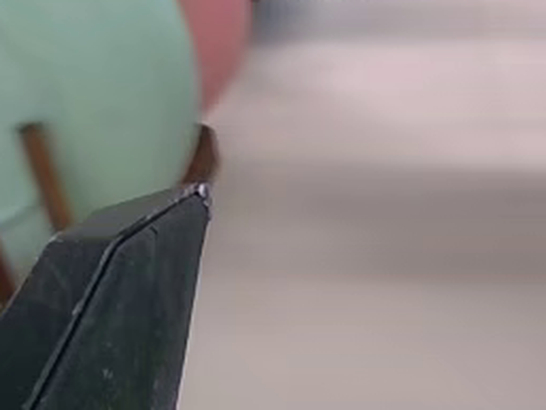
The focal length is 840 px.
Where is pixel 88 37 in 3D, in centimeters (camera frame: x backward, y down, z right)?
(-27.9, -5.4, -5.8)

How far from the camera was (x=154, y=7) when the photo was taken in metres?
0.279

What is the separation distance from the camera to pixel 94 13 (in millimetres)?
275

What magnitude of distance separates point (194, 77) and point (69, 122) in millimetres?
44

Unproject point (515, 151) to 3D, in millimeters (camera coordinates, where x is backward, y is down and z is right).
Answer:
(-403, -26, 119)

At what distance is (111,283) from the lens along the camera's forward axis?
3.03 inches

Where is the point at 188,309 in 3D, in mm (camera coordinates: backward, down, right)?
(-98, 12, -9)

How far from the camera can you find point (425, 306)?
12.89 inches

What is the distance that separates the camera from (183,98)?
0.992ft

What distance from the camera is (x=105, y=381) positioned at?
0.244 feet

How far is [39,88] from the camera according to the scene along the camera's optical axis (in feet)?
0.950

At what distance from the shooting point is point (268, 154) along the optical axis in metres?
0.431

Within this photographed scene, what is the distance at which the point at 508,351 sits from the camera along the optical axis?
303 mm

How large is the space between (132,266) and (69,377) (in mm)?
15
